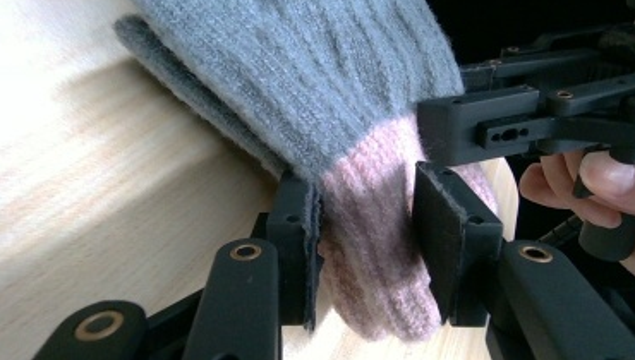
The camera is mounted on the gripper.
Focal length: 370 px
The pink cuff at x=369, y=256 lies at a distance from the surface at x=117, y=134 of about 7.2 cm.
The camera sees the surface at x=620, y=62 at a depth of 14.5 cm.
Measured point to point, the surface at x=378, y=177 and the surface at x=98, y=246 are 6.9 cm apart.
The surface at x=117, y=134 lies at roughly 9.9 cm from the camera.
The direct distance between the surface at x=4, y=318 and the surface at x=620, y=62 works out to 21.2 cm.
